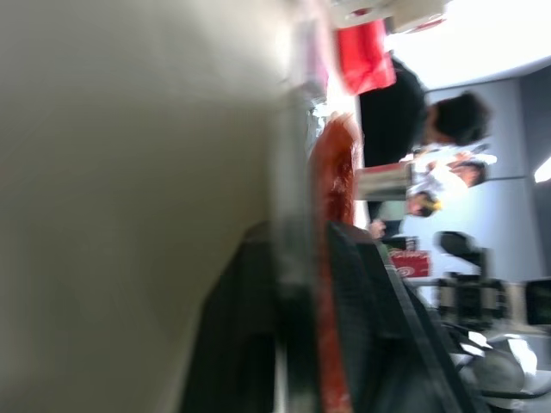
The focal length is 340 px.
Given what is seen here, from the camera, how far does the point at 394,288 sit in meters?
0.06

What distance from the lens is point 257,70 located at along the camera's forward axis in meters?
0.15

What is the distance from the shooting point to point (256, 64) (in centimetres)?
14.8

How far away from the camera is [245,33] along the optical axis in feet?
0.47

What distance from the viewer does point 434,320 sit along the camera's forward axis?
64 millimetres

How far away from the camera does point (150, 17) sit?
0.09 meters

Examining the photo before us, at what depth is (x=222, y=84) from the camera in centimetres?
12.4

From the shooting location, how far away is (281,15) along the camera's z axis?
0.18m

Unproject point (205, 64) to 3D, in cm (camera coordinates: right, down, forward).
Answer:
(-2.4, -4.9, 11.5)

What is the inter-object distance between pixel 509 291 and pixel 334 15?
31.5 centimetres

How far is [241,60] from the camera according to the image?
137mm

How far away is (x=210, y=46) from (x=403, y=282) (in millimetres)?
100

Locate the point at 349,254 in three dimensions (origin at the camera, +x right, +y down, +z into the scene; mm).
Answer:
(15, 9, 68)

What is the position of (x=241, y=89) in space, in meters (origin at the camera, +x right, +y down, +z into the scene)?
(-0.013, -0.047, 0.136)
